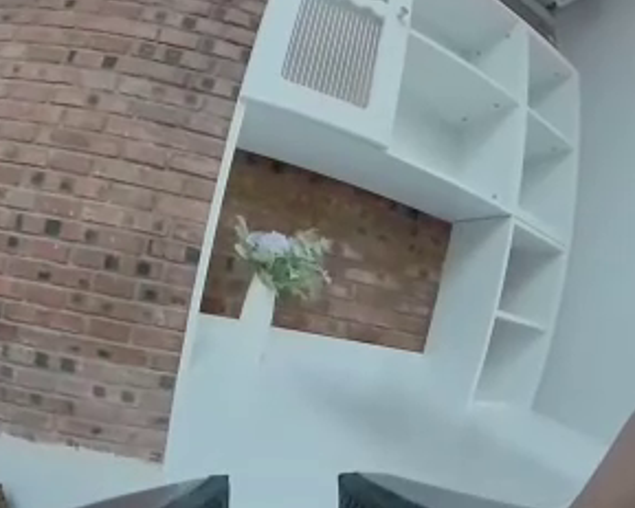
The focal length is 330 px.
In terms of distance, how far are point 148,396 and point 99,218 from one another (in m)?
0.503

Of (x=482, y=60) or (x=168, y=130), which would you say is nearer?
(x=168, y=130)

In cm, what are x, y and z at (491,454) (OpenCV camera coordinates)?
(31.1, 33.4, 48.0)

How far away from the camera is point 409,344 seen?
108.5 cm

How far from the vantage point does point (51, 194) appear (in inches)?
28.37

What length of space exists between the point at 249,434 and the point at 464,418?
1.767ft

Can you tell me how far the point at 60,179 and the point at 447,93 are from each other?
107.8 centimetres

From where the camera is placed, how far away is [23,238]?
68.8cm

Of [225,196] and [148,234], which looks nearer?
[148,234]

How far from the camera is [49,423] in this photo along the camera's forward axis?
67.9 centimetres

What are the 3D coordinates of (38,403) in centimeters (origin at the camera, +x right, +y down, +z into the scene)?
(-77.4, 38.7, 67.3)

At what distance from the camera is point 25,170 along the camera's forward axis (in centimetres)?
69.4

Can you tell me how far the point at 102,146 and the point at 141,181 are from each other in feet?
0.478

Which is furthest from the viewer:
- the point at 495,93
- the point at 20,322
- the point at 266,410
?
the point at 495,93

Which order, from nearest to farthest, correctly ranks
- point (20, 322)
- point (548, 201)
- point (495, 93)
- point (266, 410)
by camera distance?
point (266, 410) → point (20, 322) → point (495, 93) → point (548, 201)

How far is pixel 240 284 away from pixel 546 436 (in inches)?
34.40

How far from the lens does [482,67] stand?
41.05 inches

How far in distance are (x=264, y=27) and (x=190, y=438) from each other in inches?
27.93

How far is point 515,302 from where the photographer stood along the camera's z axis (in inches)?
40.59

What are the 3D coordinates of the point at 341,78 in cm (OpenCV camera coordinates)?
(5.2, -35.6, 65.3)

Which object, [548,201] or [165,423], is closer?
[165,423]

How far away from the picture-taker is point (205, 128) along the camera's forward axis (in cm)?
86.9

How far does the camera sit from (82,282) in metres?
0.743
